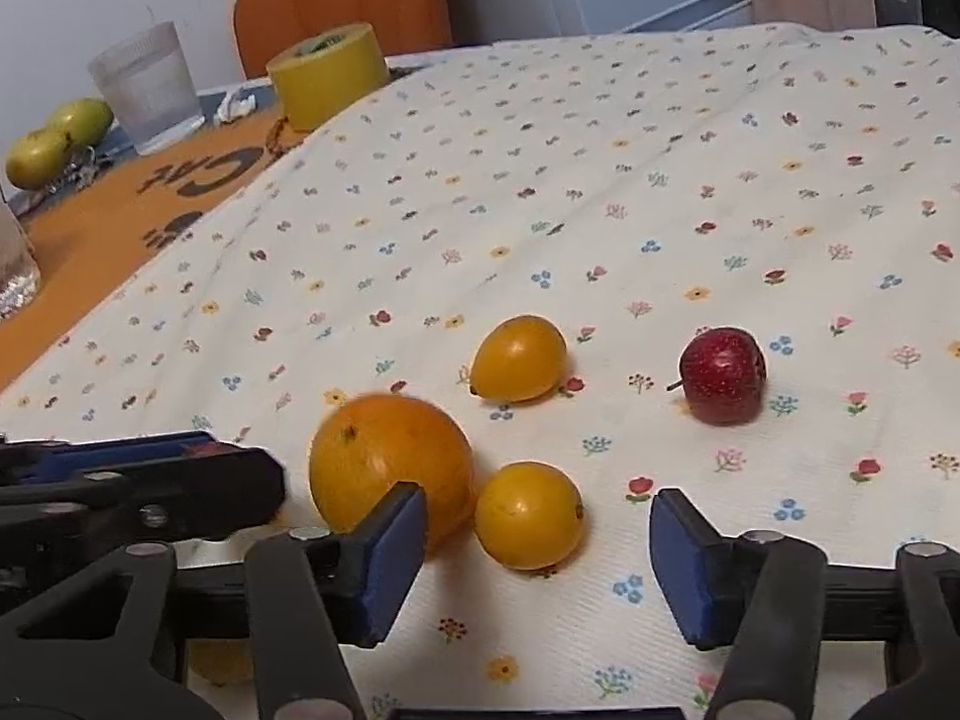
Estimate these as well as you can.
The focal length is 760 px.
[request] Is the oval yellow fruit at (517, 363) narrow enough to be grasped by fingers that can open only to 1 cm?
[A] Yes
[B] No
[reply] B
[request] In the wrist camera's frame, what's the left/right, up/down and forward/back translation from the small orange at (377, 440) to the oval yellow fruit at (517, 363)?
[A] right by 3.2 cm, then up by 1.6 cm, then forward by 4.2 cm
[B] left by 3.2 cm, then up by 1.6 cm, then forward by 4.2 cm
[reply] A
